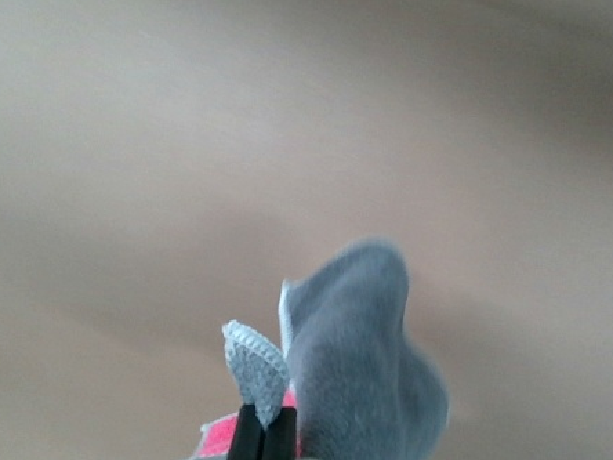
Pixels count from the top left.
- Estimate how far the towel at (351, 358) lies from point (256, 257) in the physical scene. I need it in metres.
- 0.289 metres
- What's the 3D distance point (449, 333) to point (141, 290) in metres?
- The distance is about 0.272 metres.
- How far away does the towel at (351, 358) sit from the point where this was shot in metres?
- Roughly 0.182 metres.
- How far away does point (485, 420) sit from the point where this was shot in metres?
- Looks like 0.442 metres.
